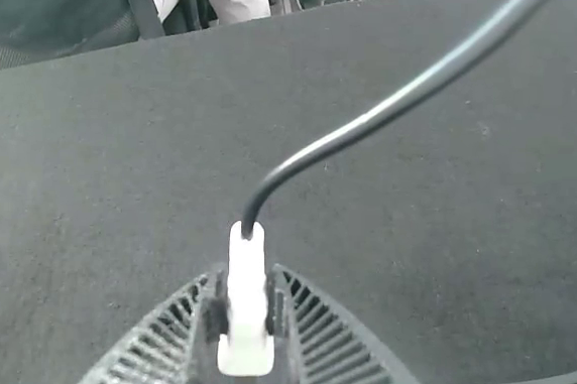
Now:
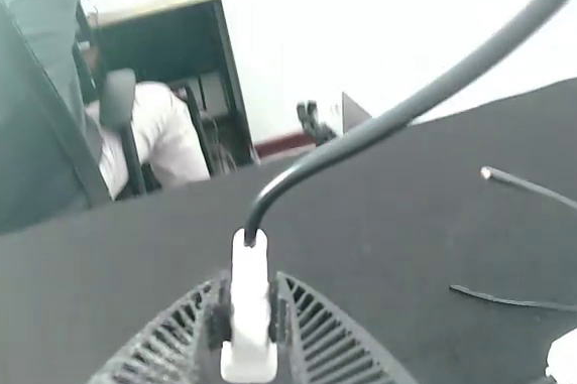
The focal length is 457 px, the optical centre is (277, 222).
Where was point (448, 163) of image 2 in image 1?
out of view
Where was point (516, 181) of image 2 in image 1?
out of view
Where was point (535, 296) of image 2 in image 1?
out of view
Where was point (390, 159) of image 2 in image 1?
[535, 25]
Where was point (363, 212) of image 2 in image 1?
[491, 95]
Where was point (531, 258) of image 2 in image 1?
out of view
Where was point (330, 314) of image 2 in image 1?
on the gripper
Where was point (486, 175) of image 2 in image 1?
out of view
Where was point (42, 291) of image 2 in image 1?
[101, 146]
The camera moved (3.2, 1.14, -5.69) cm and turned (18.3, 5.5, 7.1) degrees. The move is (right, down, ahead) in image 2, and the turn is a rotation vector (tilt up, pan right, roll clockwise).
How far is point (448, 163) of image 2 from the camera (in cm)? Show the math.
Match in image 1: out of view, so can't triangulate
Depth by eye: about 41.1 cm
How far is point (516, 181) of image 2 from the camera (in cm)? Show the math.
Match in image 1: out of view, so can't triangulate
Depth by eye: about 37.3 cm
